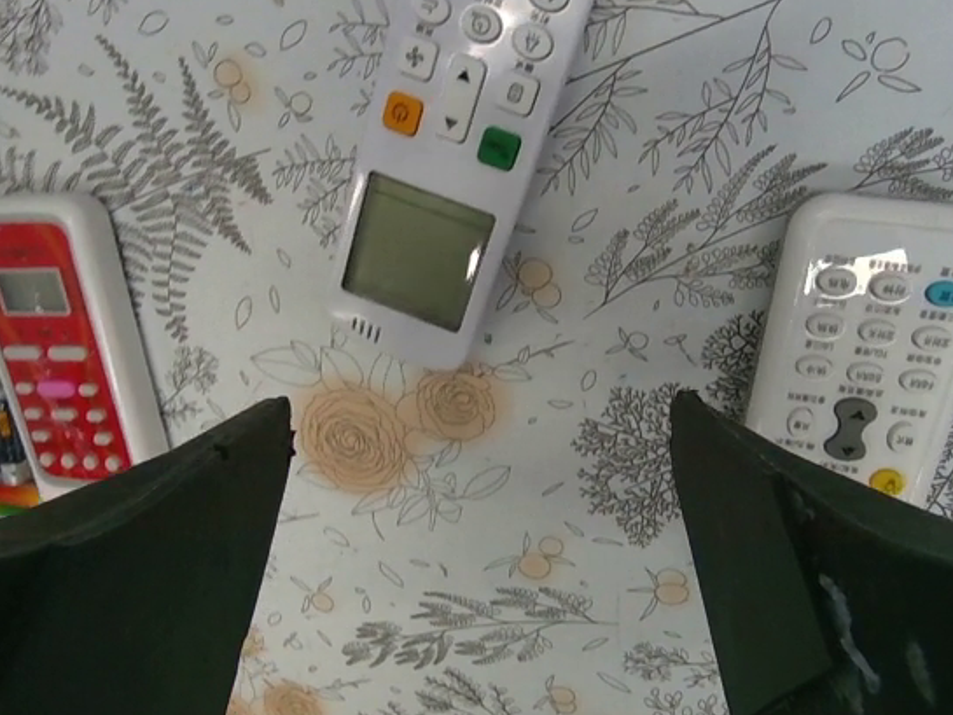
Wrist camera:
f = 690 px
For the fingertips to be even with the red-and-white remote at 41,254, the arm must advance 7.8 centimeters.
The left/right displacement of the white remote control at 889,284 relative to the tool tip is 9.8 centimeters right.
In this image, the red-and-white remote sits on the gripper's left.
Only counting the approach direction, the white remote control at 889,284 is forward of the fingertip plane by 3.2 centimeters.
